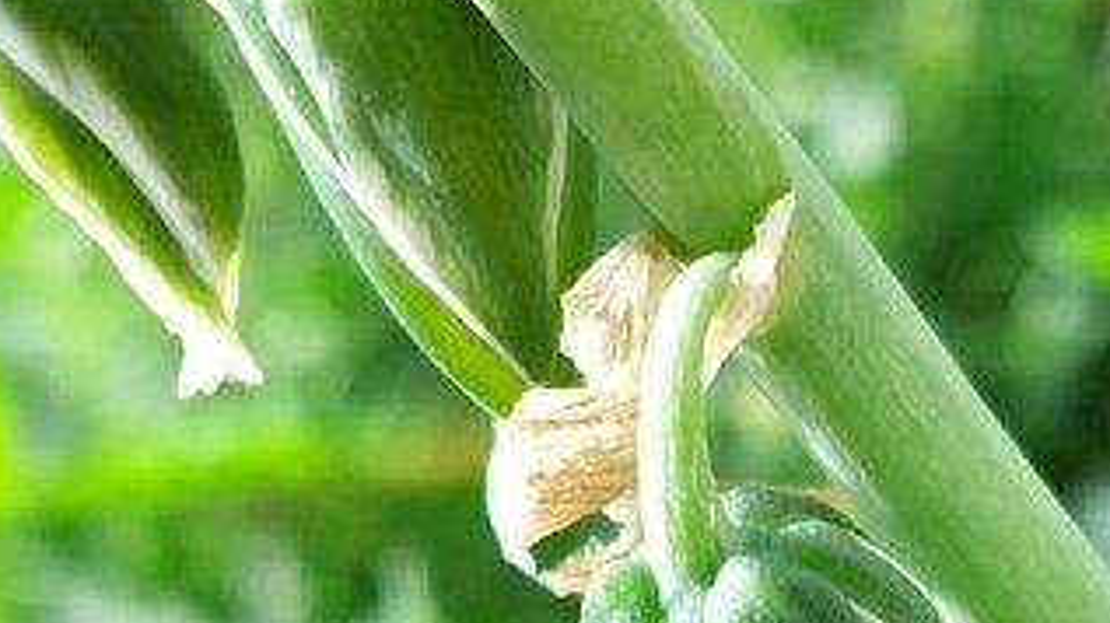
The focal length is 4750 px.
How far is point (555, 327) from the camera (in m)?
0.151
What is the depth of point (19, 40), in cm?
13.6
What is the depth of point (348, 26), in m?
0.143
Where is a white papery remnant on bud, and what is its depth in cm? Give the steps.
Position in the image: (600, 411)
Endpoints: (505, 558), (786, 194)
Span in the image = √((786 − 505)² + (558 − 194)²) = 460 px
Real span ≈ 1.5 cm
Depth = focal length × real span / span in the image = 4750 × 1.5 / 460 = 15.5 cm
